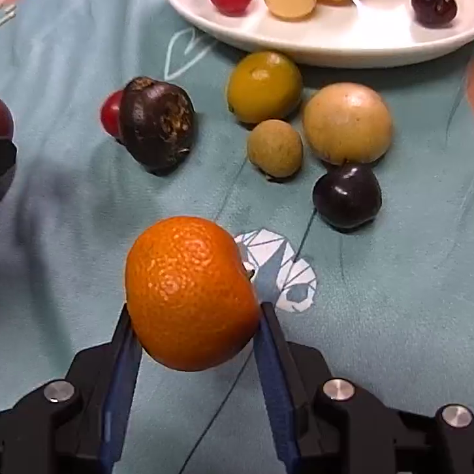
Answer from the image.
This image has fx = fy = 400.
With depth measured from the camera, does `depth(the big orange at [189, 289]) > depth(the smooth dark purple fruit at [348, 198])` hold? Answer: no
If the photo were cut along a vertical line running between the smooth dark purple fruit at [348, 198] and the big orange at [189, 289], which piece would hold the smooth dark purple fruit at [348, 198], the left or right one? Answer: right
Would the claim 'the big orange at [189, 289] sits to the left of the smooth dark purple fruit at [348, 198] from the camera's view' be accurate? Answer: yes
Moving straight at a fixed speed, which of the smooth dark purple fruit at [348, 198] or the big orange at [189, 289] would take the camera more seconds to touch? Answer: the smooth dark purple fruit
